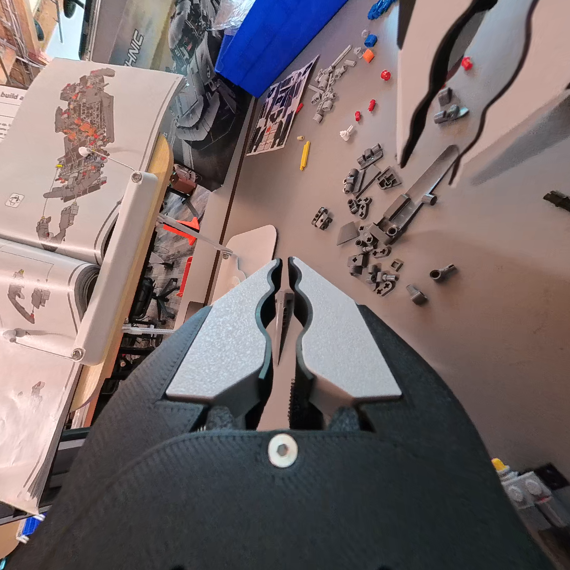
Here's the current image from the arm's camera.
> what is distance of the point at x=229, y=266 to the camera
Roughly 42.7 cm.
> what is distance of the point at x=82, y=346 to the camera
Roughly 23.3 cm.
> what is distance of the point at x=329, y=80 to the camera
Roughly 33.4 cm.
